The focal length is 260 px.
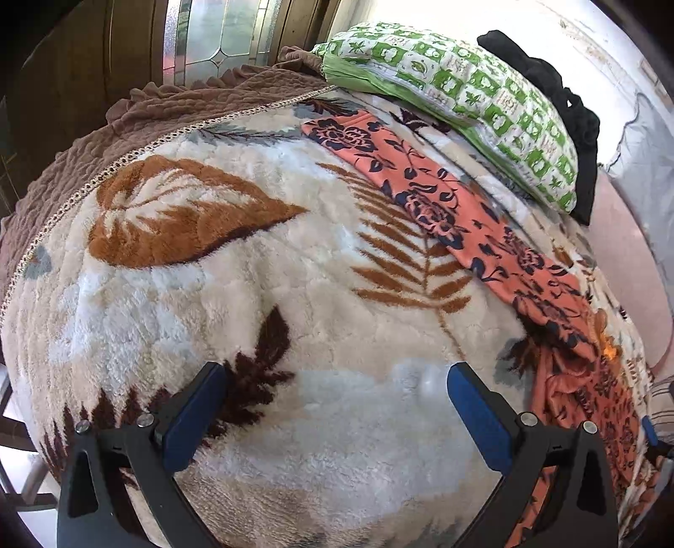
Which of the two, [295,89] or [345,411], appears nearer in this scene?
[345,411]

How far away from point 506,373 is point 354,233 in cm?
15.6

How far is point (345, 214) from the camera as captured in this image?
0.618ft

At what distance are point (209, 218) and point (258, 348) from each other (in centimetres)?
8.8

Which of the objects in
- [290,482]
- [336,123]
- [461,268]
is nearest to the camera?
[290,482]

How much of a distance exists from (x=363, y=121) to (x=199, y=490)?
380 mm

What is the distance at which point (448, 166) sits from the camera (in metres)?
0.298

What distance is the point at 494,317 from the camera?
0.583ft

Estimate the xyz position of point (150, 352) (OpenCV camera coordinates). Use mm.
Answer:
(-91, 30, 101)

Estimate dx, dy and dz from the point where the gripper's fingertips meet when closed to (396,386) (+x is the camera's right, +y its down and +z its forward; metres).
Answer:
(0.031, 0.014, -0.007)

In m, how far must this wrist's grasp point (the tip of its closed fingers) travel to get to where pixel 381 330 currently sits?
0.029

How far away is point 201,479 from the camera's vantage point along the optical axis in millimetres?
81

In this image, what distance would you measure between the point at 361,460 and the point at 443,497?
0.058m

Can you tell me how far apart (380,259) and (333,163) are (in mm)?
114

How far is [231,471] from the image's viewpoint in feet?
0.287

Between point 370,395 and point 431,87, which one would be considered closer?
point 370,395

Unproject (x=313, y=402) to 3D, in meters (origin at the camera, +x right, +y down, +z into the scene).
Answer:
(-0.011, 0.053, 0.114)

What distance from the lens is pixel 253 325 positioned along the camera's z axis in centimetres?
12.4

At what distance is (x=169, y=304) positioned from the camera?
115 mm

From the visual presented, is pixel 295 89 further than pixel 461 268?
Yes

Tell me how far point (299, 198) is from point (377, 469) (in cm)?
17.9

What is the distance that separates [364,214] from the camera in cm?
19.4

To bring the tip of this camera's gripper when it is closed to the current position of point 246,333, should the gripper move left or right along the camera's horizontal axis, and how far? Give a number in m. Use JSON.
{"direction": "left", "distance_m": 0.044}

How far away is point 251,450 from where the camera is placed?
95 mm

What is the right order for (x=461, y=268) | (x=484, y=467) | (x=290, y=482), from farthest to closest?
(x=461, y=268), (x=484, y=467), (x=290, y=482)

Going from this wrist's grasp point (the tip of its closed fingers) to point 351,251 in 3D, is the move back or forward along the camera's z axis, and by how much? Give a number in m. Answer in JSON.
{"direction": "forward", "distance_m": 0.037}

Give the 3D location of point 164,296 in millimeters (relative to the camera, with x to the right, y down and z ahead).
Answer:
(-90, 3, 116)
